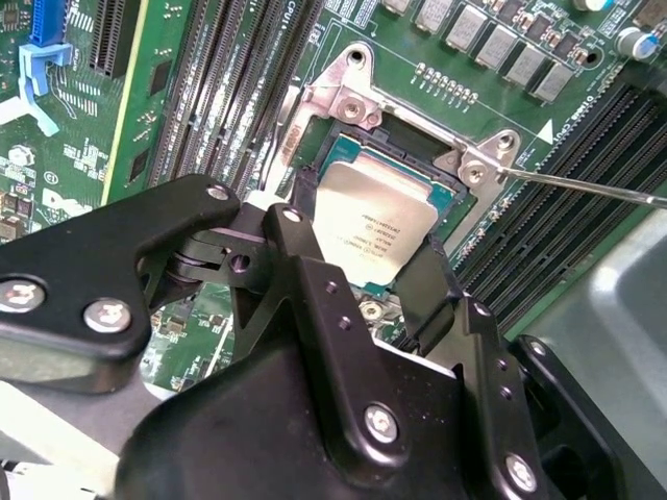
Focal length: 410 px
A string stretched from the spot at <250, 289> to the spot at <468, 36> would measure 0.092 metres.
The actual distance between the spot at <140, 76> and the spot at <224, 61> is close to 0.031 metres.
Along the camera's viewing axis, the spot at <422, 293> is 0.139 metres out.
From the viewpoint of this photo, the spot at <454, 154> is 0.137 metres away.
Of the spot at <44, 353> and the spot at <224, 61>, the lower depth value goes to the spot at <44, 353>.
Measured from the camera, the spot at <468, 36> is 0.113 metres away.
